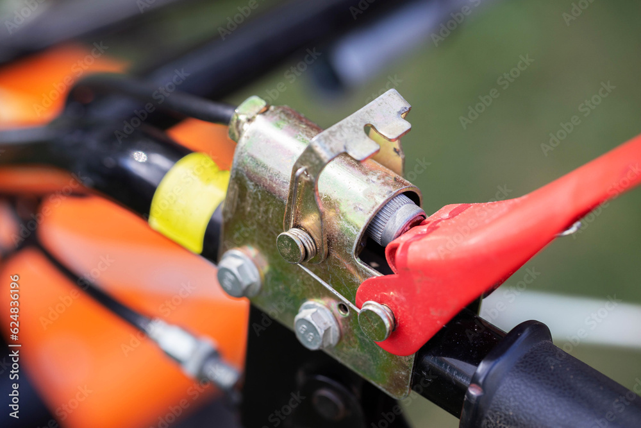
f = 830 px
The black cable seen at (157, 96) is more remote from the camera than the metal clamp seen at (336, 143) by 8.0 centimeters.
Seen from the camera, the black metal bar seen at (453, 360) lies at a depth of 21.6 centimeters.
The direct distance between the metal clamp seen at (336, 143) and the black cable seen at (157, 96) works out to 10.2 centimeters.
